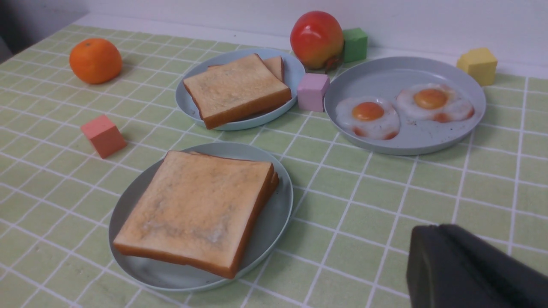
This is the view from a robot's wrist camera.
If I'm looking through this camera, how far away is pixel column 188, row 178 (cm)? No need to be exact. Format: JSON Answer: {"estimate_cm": 39}
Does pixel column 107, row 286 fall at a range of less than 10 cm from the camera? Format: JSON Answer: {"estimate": false}
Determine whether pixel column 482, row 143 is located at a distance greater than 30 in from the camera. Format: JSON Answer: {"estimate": false}
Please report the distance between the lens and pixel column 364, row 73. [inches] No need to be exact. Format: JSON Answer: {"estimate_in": 21}
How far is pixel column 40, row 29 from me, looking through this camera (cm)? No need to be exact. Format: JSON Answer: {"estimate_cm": 105}
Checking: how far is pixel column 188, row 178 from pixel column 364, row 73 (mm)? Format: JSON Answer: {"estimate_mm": 298}
